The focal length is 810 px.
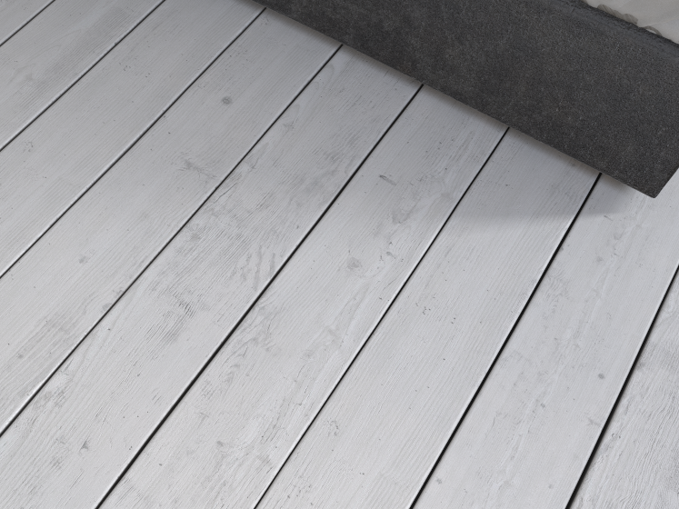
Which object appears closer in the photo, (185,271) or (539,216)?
(185,271)

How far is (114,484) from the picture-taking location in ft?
3.58

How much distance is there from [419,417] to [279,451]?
0.20m

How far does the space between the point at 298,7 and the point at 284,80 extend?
134 millimetres

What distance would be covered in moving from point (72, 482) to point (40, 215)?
0.44 meters

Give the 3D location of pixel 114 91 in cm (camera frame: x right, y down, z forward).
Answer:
(-40, -29, 141)

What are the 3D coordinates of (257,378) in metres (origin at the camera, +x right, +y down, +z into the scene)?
(-0.12, 0.18, 1.17)

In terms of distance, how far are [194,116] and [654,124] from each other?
0.75 metres

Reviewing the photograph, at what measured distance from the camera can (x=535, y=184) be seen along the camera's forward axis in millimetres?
1377

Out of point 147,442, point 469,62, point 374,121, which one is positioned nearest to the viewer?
point 147,442

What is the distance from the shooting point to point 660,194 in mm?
1385

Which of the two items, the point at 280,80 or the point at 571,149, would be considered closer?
the point at 571,149

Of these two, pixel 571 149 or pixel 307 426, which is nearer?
pixel 307 426

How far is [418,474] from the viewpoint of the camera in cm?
112

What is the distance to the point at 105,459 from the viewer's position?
1095mm

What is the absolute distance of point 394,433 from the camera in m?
1.15

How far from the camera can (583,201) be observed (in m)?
1.37

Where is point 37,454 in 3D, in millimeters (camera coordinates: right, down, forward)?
(-411, 272, 1091)

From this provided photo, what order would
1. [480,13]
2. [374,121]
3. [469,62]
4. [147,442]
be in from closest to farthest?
[147,442]
[480,13]
[469,62]
[374,121]

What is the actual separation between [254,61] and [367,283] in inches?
19.5

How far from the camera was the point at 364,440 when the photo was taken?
3.73 feet

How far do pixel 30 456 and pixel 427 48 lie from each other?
88 centimetres

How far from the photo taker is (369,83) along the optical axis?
1.46 metres
